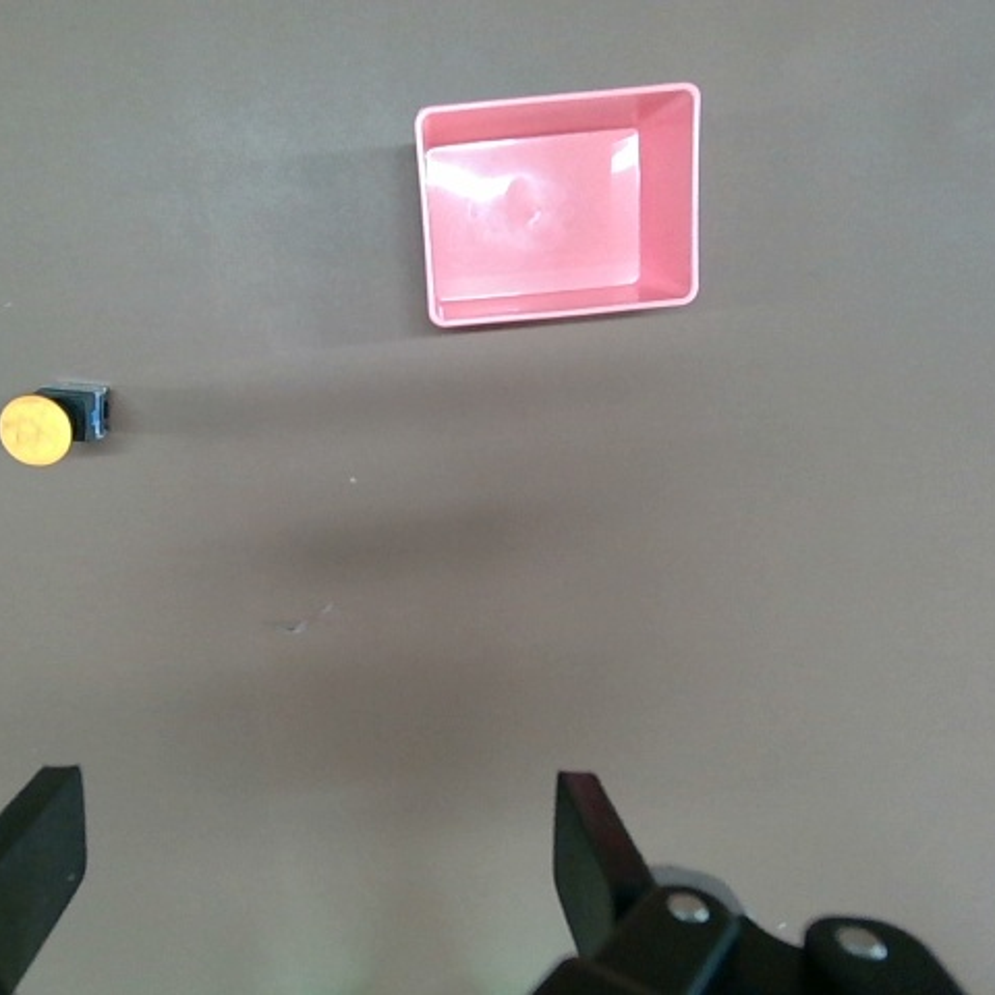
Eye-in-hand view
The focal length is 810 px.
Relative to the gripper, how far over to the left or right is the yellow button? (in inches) left 6.9 inches
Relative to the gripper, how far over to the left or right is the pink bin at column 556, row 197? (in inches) right 4.7 inches
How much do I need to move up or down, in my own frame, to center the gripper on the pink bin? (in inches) up 8.0 inches
